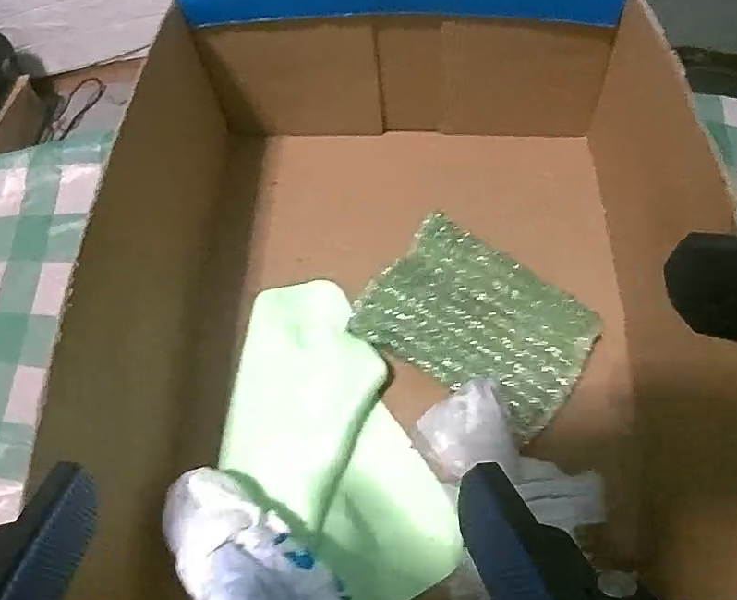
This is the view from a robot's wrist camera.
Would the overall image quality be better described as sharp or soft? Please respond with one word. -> Soft
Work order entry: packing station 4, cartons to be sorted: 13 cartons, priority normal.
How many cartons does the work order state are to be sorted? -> The work order states that 13 cartons are to be sorted.
Which is nearer in depth, pixel (342, 52) or the open cardboard box located at (150, 212)? -> The open cardboard box located at (150, 212).
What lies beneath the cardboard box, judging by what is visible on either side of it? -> A green and white checked covering appears to lie beneath the cardboard box.
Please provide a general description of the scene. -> The photo looks down into an open cardboard container holding several items, including smooth pale green pieces, a textured green sheet and crumpled whitish plastic. Dark gripper parts are visible at the edges of the view. A green and white checked covering can be seen outside the container.
